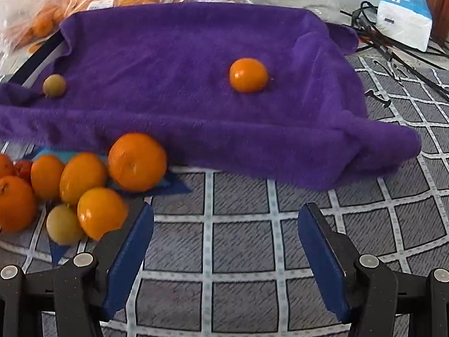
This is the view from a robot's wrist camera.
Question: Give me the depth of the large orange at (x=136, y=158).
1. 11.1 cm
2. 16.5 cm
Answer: 2.

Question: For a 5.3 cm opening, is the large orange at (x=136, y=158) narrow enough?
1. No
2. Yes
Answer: 2.

